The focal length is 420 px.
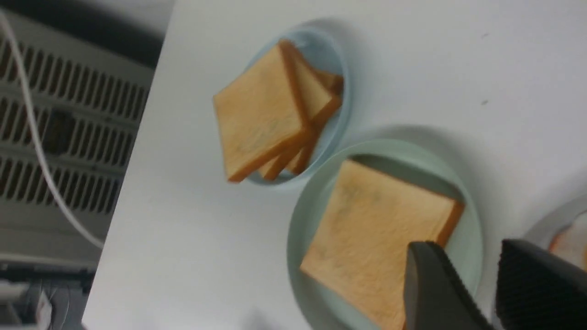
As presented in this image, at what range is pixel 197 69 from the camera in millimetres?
638

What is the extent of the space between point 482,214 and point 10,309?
317.7 cm

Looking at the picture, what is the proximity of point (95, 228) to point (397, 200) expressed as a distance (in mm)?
820

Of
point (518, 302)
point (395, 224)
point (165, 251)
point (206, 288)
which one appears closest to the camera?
point (518, 302)

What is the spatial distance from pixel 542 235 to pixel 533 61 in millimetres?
129

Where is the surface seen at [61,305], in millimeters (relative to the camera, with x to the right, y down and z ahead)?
(-1510, 832, 2624)

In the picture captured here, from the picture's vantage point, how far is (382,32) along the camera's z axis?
408mm

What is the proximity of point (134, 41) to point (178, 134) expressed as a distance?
1.641ft

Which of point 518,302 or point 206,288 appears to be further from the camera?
point 206,288

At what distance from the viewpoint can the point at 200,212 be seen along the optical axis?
21.89 inches

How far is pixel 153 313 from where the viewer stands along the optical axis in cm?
58.5

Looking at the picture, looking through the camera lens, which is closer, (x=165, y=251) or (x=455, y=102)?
(x=455, y=102)

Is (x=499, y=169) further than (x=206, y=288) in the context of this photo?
No

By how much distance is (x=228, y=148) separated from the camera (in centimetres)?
45.8

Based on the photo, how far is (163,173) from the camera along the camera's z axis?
645 millimetres

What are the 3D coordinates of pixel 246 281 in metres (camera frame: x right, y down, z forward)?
(-0.063, 0.123, 0.469)

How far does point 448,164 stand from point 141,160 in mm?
535

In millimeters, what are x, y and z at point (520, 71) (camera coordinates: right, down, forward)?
(163, -76, 312)

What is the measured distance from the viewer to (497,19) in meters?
0.332

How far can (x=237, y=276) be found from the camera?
0.479m

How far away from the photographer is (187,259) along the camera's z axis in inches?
21.79

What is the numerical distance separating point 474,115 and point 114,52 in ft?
2.922

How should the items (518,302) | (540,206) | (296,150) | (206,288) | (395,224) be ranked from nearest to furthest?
(518,302), (540,206), (395,224), (296,150), (206,288)
